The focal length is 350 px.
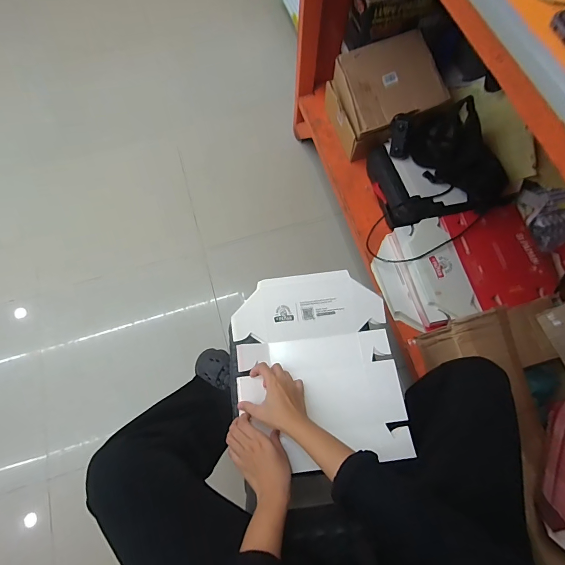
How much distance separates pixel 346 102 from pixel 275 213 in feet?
1.500

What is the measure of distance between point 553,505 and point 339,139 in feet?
3.526

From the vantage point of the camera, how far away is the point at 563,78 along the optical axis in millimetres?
362

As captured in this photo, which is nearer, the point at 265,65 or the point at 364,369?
the point at 364,369

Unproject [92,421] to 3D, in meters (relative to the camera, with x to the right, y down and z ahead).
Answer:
(-0.616, 0.452, 1.092)

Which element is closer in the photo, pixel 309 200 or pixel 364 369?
pixel 364 369

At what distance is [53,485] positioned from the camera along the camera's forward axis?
1020 mm

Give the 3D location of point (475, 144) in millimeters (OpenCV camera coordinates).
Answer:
(528, -378, 970)

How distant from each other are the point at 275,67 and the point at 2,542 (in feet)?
7.095

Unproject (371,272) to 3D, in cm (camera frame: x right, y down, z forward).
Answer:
(26.5, -2.9, 103.7)

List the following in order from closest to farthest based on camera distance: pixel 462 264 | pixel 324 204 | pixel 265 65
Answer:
pixel 462 264 < pixel 324 204 < pixel 265 65

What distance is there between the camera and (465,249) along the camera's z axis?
0.960 m

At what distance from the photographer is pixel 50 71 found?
1974 mm

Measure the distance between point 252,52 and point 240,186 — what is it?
915 mm

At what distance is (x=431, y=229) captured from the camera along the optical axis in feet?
3.246

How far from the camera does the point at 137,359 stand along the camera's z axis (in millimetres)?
1157

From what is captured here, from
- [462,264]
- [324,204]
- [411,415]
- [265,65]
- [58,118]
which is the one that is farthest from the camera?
[58,118]

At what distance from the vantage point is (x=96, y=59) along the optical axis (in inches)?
81.11

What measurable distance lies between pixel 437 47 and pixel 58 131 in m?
2.110

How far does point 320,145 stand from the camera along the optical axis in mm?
1213

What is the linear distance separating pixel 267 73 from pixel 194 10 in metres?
0.903

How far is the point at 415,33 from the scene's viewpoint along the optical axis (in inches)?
42.62

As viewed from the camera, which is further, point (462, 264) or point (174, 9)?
point (174, 9)
